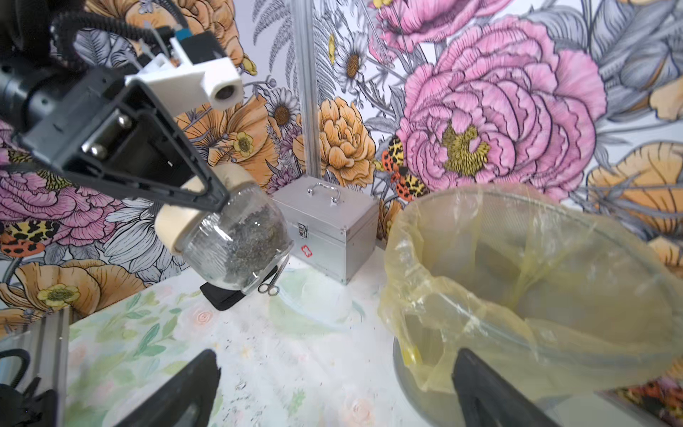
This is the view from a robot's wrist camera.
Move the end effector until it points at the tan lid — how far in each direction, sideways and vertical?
Move the gripper 11.9 centimeters to the left and 1.1 centimeters up.
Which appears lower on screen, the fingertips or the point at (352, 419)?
In the 2D image, the point at (352, 419) appears lower than the fingertips.
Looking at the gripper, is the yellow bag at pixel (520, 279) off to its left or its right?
Right, that's it.
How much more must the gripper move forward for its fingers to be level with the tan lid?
9.6 centimeters more.
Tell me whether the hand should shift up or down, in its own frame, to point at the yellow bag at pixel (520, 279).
For pointing at the yellow bag at pixel (520, 279), the required vertical shift in the gripper frame is down.
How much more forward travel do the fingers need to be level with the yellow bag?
Estimated 22.6 centimeters.
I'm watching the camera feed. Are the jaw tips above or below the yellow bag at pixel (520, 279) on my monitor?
The jaw tips appear below the yellow bag at pixel (520, 279) in the image.
